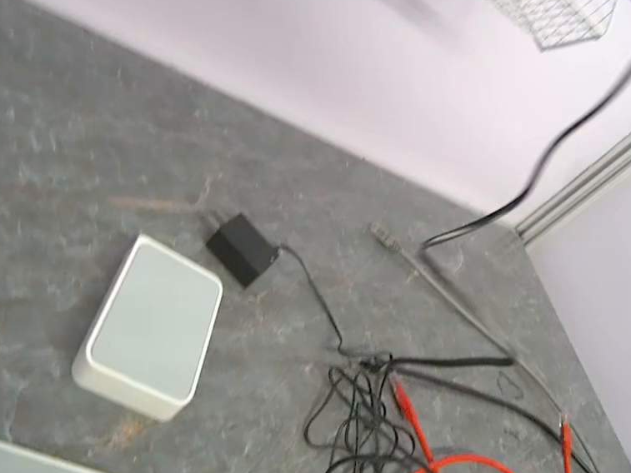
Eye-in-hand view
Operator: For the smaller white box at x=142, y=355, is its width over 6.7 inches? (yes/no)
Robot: no
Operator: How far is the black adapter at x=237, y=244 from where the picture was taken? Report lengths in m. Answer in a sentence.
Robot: The camera is separated from the black adapter at x=237, y=244 by 0.456 meters.
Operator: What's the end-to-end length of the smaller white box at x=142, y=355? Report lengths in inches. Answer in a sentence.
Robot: A ruler laid along the smaller white box at x=142, y=355 would read about 4.1 inches.
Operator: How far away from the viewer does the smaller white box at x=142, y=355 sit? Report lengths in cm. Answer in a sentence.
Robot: The range from the camera to the smaller white box at x=142, y=355 is 34.5 centimeters.
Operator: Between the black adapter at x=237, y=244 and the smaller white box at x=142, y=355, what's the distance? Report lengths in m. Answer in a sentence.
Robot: The real-world distance between the black adapter at x=237, y=244 and the smaller white box at x=142, y=355 is approximately 0.129 meters.
